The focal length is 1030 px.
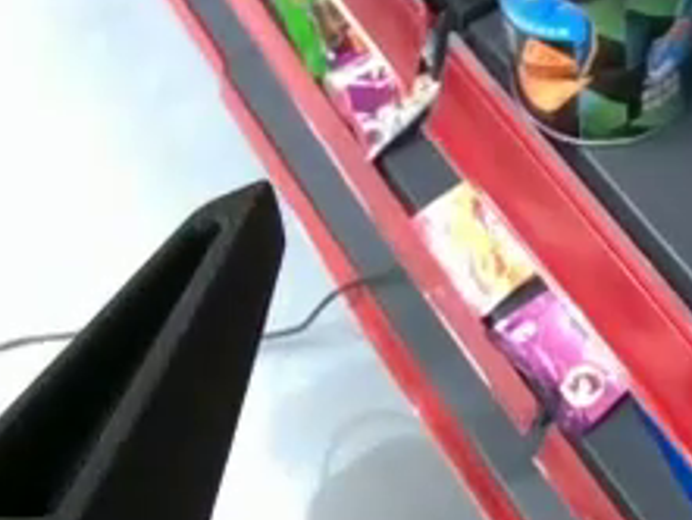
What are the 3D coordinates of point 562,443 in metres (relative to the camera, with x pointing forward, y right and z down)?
(0.726, 0.155, 0.132)

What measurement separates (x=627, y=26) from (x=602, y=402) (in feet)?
1.55

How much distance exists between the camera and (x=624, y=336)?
1.107 feet

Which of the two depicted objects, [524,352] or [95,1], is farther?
[95,1]

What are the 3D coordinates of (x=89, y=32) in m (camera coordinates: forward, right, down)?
(1.808, -0.397, -0.367)

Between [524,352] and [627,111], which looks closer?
[627,111]

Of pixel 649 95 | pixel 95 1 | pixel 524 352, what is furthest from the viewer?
pixel 95 1

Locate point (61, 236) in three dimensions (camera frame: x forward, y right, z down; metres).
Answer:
(1.627, -0.394, -0.033)

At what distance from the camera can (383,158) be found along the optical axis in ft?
2.93

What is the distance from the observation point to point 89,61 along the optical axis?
1.78m

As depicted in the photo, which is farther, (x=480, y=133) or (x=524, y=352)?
(x=524, y=352)

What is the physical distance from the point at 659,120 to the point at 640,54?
4.4 cm

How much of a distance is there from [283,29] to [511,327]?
0.39 meters

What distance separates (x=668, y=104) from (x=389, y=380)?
1.02m

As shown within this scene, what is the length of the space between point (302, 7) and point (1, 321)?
81.2 cm

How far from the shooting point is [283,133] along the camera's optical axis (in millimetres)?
1444

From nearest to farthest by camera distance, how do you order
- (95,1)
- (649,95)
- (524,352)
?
(649,95), (524,352), (95,1)

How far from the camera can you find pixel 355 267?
1296mm

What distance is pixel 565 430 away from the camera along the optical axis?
72.3 centimetres

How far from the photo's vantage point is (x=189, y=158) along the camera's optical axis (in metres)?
1.62

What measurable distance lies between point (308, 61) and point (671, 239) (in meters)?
0.68

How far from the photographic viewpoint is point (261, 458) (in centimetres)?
135.1

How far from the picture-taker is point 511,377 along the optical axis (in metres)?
0.77
